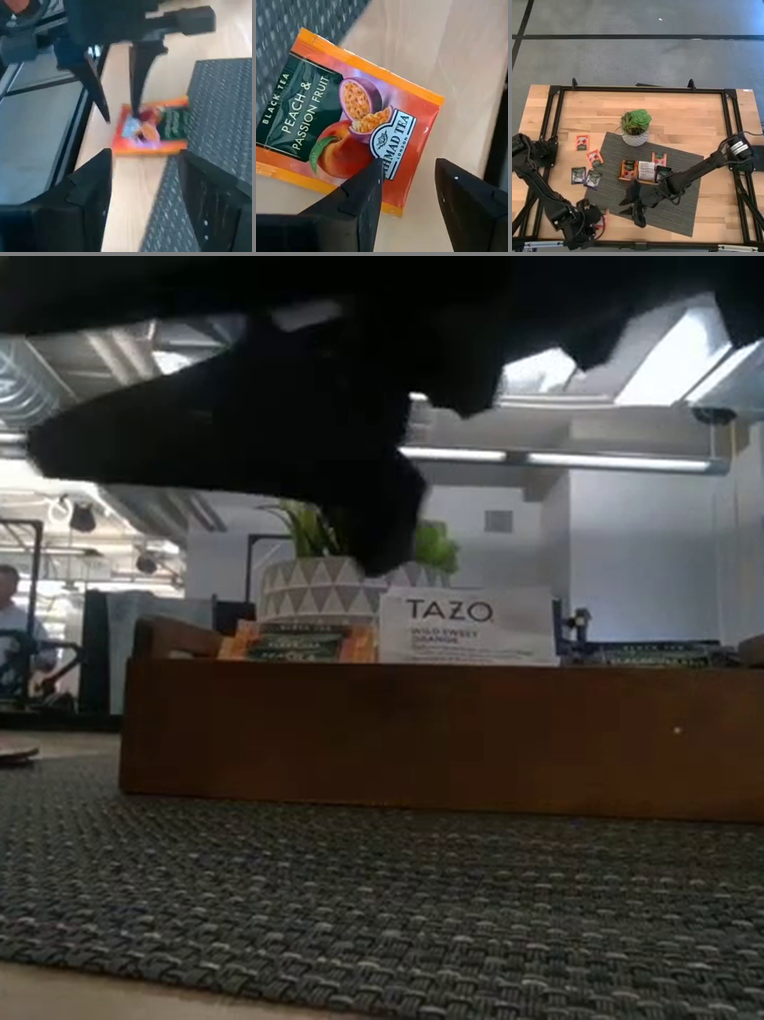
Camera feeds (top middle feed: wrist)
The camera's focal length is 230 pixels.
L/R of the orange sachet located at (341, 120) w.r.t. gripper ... left
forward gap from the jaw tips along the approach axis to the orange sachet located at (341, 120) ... 0.005 metres
